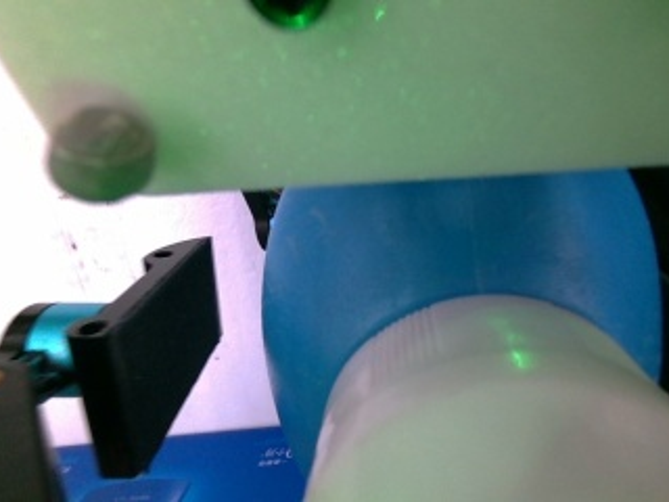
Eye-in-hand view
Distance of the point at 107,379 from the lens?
That's 7.2 centimetres.
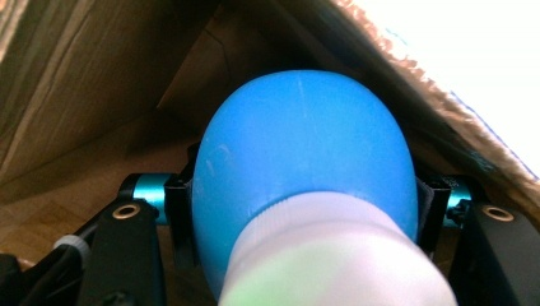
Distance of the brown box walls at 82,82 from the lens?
That's 8.4 centimetres.
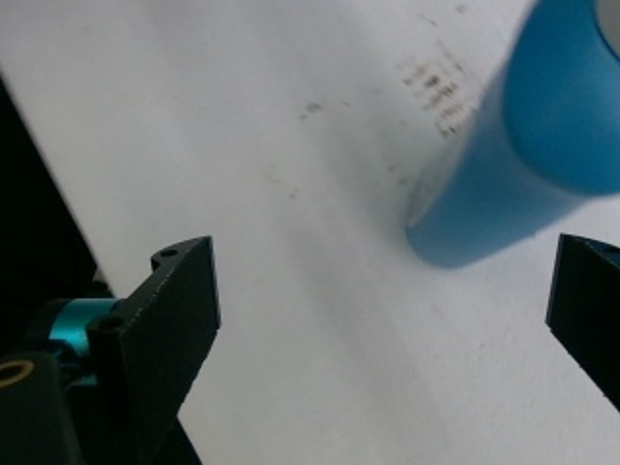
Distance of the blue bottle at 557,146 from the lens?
That's 9.5 centimetres.
